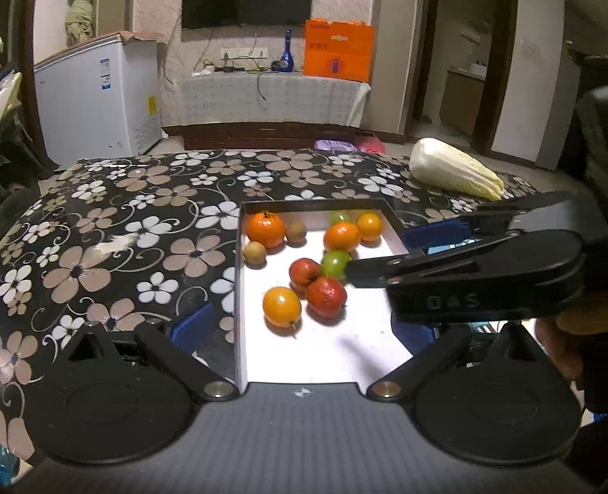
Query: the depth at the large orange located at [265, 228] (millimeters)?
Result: 299 mm.
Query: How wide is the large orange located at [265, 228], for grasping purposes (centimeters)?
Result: 4.2 cm.
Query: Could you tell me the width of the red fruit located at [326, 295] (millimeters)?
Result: 33 mm.
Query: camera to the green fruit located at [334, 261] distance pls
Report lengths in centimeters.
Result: 26.9 cm.
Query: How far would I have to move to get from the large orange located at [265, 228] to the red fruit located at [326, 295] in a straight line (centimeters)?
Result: 10.7 cm.
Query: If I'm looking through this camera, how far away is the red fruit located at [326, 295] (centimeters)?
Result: 23.1 cm.
